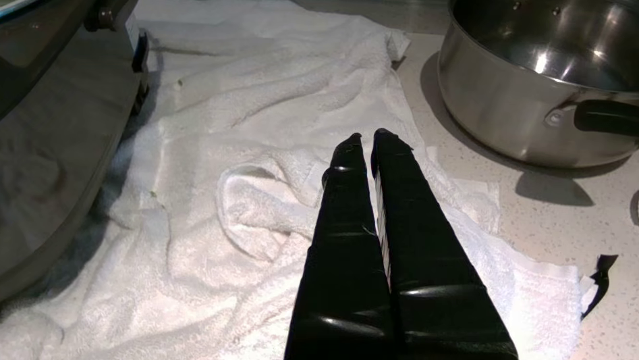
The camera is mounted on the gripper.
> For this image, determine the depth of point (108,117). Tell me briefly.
351 mm from the camera.
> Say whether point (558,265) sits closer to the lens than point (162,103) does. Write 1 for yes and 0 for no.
1
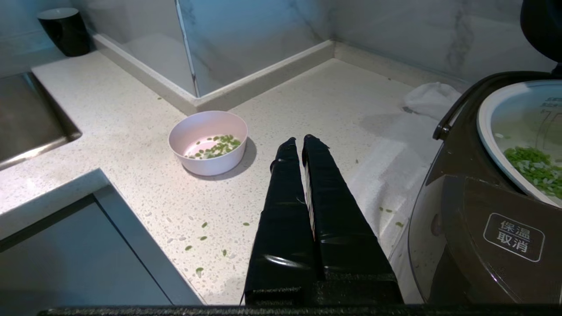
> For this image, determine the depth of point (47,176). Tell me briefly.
422 mm from the camera.
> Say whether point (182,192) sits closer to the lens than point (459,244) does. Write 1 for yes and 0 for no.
0
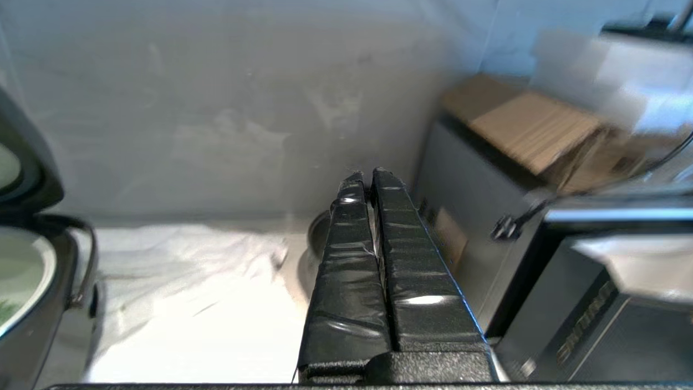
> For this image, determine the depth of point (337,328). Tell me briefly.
73 mm from the camera.
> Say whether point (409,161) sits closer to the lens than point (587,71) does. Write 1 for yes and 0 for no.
0
